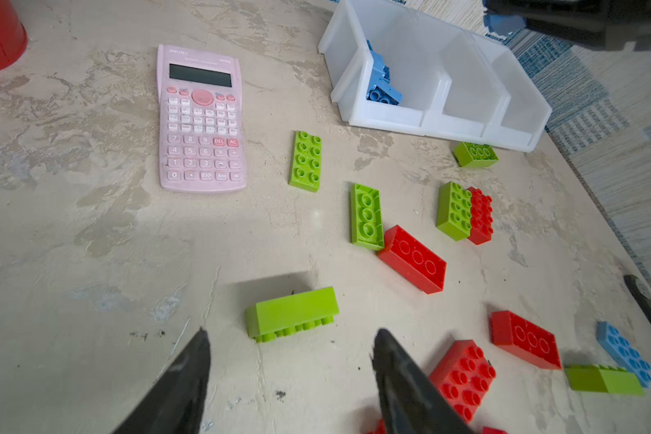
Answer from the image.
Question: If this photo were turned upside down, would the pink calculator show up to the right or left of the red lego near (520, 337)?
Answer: right

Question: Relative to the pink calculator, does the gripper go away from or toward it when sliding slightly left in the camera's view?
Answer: toward

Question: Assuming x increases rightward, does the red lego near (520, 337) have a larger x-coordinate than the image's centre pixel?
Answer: yes

